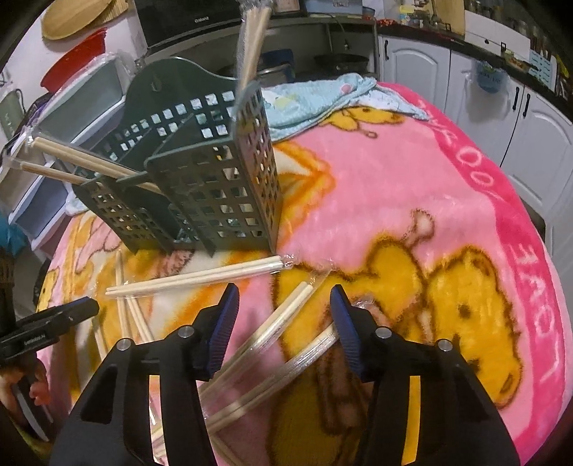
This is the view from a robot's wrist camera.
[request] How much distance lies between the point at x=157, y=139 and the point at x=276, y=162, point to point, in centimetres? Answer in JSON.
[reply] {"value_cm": 14}
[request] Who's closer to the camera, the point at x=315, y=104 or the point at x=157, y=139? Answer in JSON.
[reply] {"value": "point at x=157, y=139"}
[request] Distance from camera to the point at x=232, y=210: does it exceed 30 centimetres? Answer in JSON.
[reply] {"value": false}
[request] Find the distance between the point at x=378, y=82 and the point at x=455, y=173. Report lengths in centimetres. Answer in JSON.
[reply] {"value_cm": 38}
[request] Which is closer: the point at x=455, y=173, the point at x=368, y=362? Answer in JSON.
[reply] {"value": "point at x=368, y=362"}
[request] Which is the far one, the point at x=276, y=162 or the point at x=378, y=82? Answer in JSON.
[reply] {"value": "point at x=378, y=82"}
